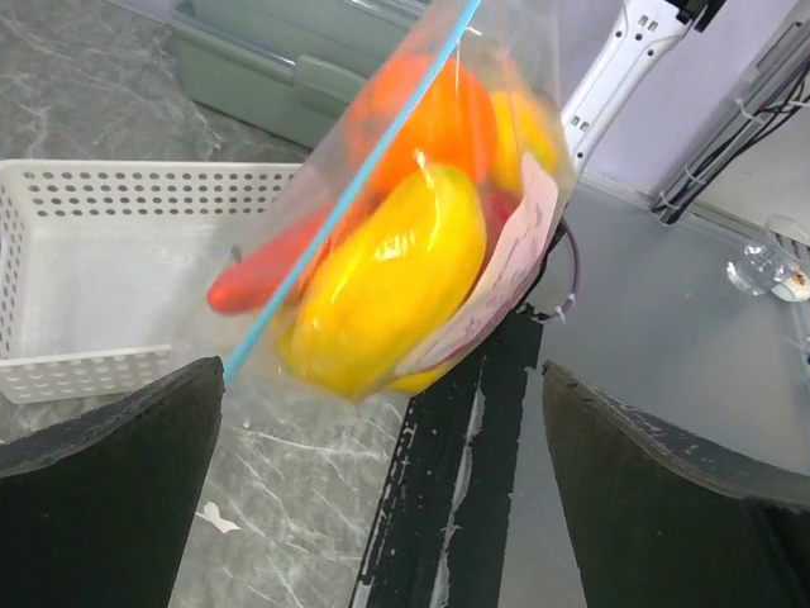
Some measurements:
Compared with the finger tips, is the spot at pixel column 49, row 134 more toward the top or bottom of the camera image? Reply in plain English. The spot at pixel column 49, row 134 is nearer the top of the camera image than the finger tips.
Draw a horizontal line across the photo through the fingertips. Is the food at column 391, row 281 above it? Yes.
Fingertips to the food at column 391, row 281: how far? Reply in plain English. Straight-line range from the fingertips to the food at column 391, row 281: 76 mm.
